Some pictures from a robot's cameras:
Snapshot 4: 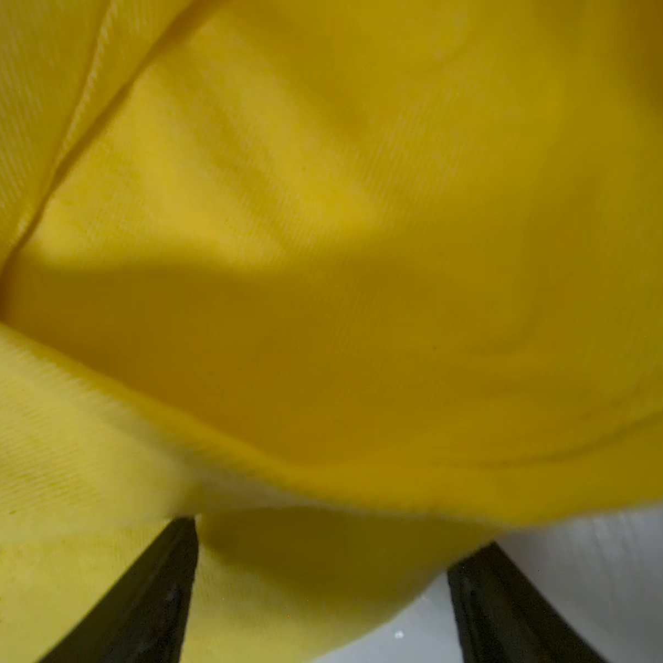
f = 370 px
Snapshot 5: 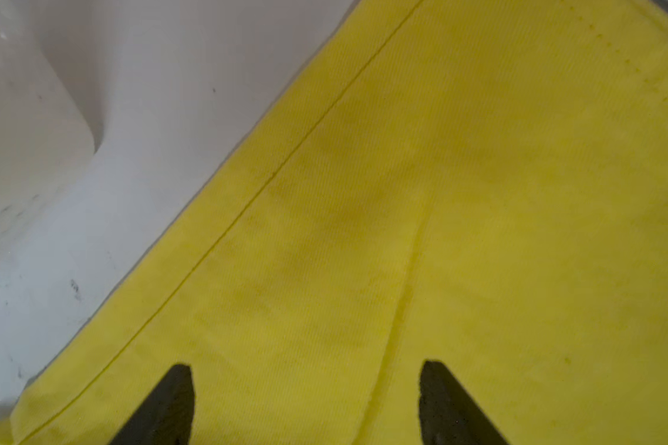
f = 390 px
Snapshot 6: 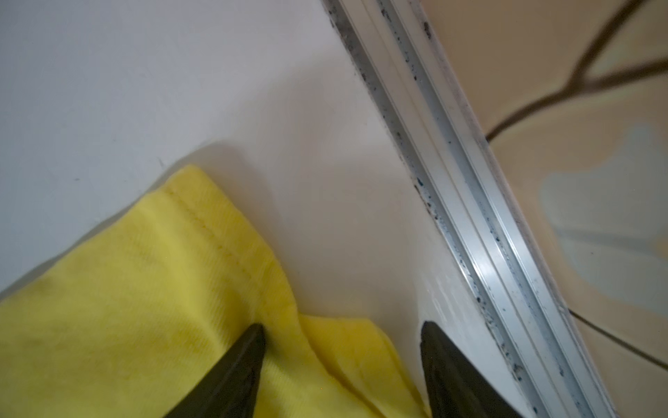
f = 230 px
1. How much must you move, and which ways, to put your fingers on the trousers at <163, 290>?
Left: 7.1 cm / up: 1.8 cm / forward: 0.7 cm
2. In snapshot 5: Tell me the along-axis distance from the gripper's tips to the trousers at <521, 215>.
About 5.5 cm
